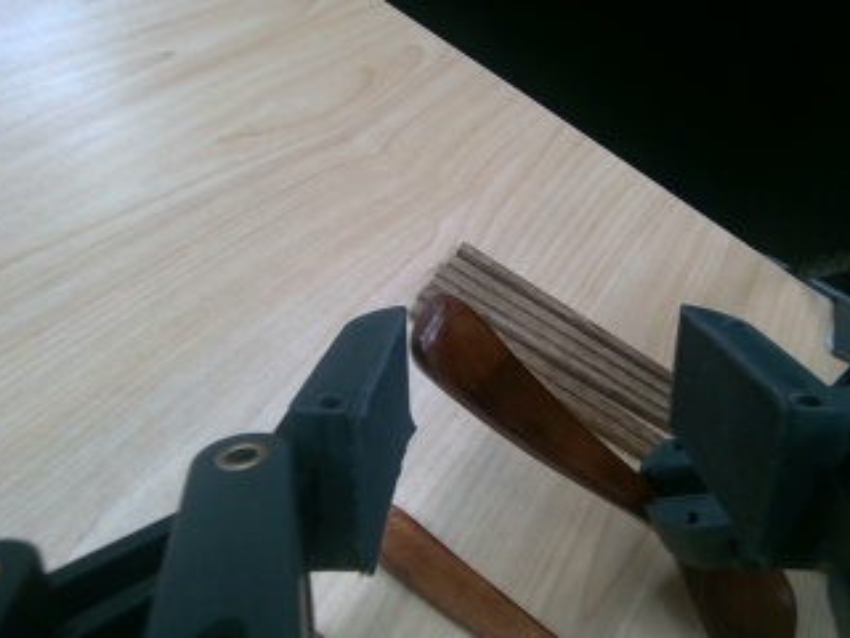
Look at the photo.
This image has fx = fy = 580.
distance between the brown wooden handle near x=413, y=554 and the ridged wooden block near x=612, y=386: 10.4 cm.
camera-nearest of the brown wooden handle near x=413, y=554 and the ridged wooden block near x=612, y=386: The brown wooden handle.
